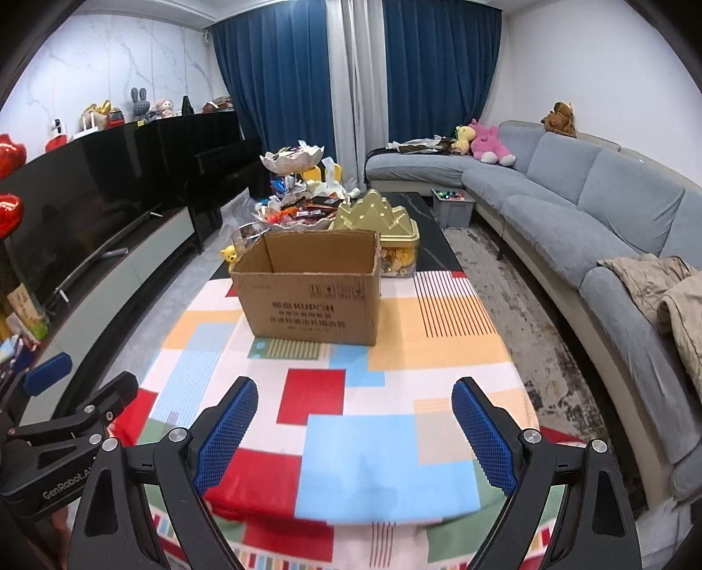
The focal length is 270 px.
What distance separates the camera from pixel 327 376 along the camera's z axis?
0.421 meters

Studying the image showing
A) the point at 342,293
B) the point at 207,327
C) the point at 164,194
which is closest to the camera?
the point at 342,293

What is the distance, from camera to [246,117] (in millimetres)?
2239

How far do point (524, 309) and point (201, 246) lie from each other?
6.943 feet

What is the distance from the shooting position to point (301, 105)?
6.975 ft

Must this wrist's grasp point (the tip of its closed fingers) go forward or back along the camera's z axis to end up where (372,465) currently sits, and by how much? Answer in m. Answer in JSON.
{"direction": "forward", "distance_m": 0.171}

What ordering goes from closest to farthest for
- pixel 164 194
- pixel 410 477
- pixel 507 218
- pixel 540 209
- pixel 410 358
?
pixel 410 477
pixel 410 358
pixel 540 209
pixel 507 218
pixel 164 194

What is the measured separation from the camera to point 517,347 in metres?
0.913

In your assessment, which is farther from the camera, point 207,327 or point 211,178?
point 211,178

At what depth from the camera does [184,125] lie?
1482 millimetres

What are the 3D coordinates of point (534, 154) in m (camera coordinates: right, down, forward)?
(1.433, -1.180, 1.566)

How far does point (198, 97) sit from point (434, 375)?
10.486 feet

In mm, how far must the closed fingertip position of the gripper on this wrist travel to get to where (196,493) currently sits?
92

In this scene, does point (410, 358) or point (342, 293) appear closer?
point (342, 293)

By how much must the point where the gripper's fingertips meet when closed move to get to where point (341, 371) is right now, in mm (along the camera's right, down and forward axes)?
(-23, 76, 298)

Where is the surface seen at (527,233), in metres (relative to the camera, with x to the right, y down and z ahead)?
(0.758, -0.299, 0.988)

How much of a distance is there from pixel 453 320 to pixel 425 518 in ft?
1.184

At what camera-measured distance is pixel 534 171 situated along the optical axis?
1570 mm

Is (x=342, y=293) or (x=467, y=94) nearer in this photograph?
(x=342, y=293)

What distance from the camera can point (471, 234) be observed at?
1696mm

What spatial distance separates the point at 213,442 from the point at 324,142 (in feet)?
9.353

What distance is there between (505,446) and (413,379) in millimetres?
348

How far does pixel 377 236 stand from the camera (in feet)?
1.501

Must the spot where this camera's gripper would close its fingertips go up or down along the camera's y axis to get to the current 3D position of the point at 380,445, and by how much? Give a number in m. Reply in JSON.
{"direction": "down", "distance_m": 0.154}

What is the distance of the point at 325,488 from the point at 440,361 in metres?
0.268

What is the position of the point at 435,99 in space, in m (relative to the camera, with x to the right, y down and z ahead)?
(0.825, -2.070, 2.102)

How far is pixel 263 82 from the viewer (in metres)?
1.965
